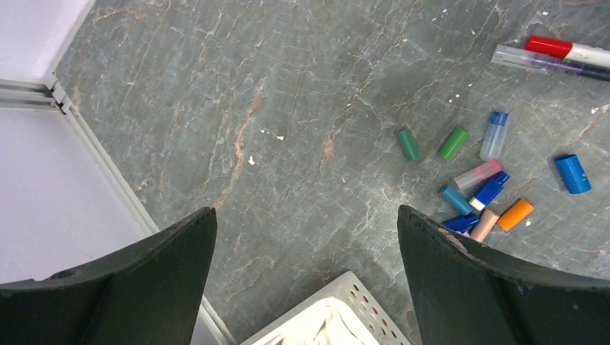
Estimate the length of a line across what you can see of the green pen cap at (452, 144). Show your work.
Physical span ≈ 3.0 cm
Endpoints: (443, 157), (463, 130)
Span in pixels = √((463 − 443)² + (157 − 130)²) = 34 px
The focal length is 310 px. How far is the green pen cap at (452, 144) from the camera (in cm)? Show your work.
Depth = focal length × physical span ÷ span in pixels = 310 × 3.0 ÷ 34 = 27.4 cm
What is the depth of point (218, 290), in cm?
41.3
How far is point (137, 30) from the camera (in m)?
0.403
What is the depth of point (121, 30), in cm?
41.3
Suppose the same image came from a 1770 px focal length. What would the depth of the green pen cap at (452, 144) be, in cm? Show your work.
Depth = focal length × physical span ÷ span in pixels = 1770 × 3.0 ÷ 34 = 156.2 cm
